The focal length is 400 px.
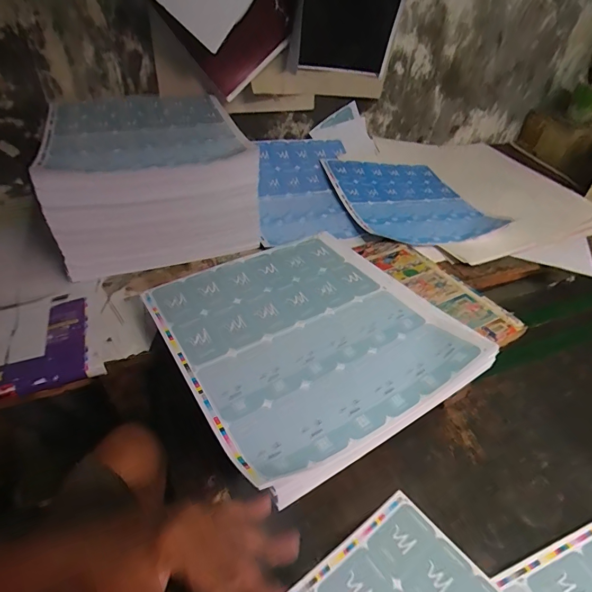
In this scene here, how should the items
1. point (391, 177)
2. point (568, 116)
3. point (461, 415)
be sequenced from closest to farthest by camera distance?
point (461, 415), point (391, 177), point (568, 116)

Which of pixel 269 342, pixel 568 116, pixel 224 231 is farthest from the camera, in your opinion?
pixel 568 116

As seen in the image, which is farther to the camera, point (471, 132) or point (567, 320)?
point (471, 132)

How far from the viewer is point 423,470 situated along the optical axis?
0.598m

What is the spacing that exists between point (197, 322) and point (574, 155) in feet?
4.497

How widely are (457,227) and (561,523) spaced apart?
1.947ft

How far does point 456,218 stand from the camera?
94.7 centimetres

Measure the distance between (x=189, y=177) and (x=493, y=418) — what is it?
67.0 centimetres

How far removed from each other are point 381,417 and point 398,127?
102.4 cm

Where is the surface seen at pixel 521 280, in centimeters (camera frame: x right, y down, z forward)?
(52.4, -3.6, 92.5)

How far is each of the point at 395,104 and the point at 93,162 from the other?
856 millimetres

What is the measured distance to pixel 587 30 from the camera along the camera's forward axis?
1241 mm

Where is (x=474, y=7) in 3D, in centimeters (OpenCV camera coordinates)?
(47.5, -77.1, 106.4)

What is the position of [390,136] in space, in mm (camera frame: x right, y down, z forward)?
(291, -491, 1227)

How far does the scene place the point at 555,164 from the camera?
1.324 m

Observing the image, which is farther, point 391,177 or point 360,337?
point 391,177

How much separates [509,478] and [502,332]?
8.64 inches

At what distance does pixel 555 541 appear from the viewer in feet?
1.728

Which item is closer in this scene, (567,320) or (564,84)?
(567,320)

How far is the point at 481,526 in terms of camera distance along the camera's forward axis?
0.543 m

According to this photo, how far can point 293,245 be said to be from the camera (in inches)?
30.03

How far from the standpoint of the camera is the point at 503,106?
4.279ft

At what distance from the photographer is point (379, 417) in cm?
46.5
